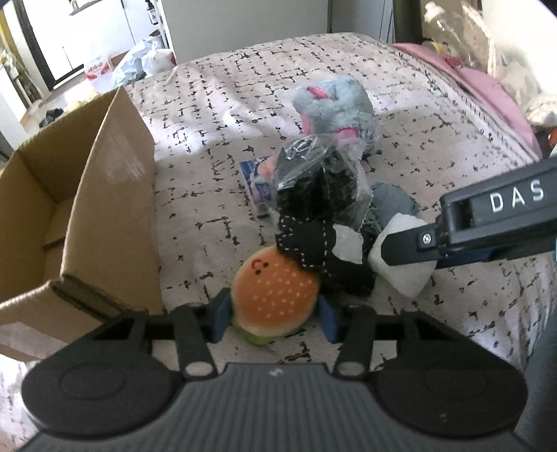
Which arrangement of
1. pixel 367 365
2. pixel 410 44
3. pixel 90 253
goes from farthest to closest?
pixel 410 44 → pixel 90 253 → pixel 367 365

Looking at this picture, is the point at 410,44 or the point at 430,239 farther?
the point at 410,44

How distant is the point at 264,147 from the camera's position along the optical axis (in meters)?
0.248

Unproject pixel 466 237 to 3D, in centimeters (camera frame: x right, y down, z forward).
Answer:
(6.3, 0.2, 6.8)

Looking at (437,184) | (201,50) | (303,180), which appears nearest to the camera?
(303,180)

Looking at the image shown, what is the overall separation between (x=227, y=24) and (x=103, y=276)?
56.61 inches

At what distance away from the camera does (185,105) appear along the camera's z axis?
0.314 meters

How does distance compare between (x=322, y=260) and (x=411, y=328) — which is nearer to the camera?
(x=411, y=328)

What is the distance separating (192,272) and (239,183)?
91mm

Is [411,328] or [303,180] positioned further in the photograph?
[303,180]

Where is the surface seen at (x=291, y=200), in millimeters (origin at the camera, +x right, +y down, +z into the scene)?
(10, -19, 156)

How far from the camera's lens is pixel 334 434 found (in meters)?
0.038

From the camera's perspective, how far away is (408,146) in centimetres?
24.5

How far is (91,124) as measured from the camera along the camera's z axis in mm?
186

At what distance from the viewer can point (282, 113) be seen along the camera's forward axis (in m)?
0.287

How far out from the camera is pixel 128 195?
14.9 cm

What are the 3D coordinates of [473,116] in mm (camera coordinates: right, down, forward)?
(293, -171, 268)

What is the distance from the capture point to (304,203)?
15.5 cm

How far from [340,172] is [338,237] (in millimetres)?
40

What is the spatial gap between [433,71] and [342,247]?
40.6 centimetres

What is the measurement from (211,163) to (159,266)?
116 millimetres

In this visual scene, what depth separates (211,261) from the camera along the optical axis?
0.582 ft

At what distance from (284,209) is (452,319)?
0.141 m
